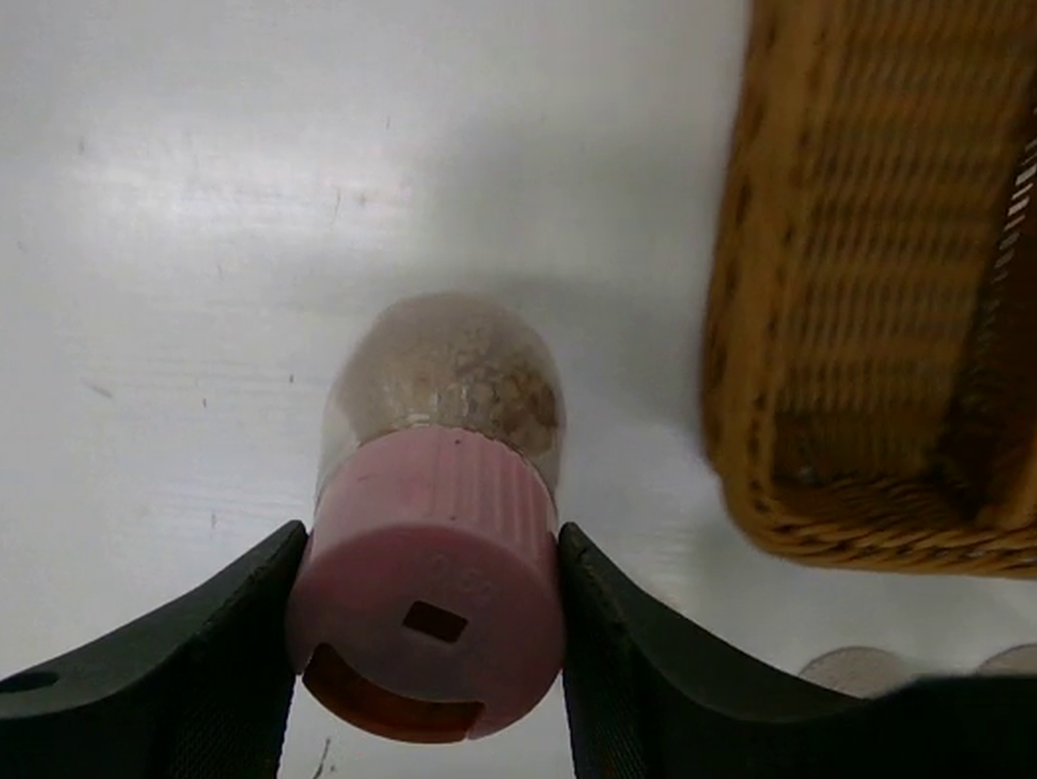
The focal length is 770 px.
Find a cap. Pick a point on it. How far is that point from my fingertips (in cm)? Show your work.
Where the fingertips would meet: at (429, 531), depth: about 14.9 cm
Cap: at (424, 609), depth: about 11.8 cm
Ahead = object depth - fingertip depth = 11.8 - 14.9 = -3.1 cm
Right of the fingertips: about 0.1 cm
Down from the fingertips: about 0.9 cm
Distance = sqrt(ahead^2 + right^2 + down^2) = sqrt((-3.1)^2 + 0.1^2 + 0.9^2) = 3.2 cm
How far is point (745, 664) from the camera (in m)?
0.08
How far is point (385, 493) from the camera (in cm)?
12.0
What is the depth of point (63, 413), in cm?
30.1
